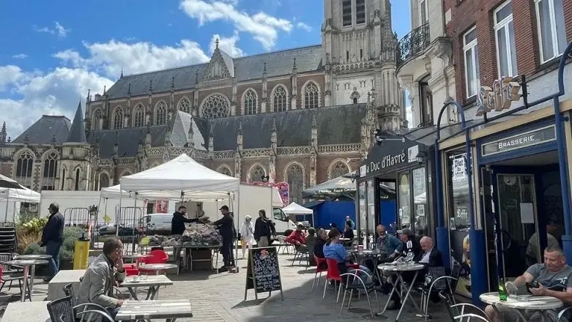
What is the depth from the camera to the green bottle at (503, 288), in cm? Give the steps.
Opposite edges: (500, 277), (504, 301)
Physical size parallel to the image plane ~ 22.5 cm
Apparent size = sqrt((504 - 500)**2 + (301 - 277)**2) = 24 px
Focal length ~ 420 px
Depth = focal length * physical size / apparent size = 420 * 22.5 / 24 = 393.8 cm
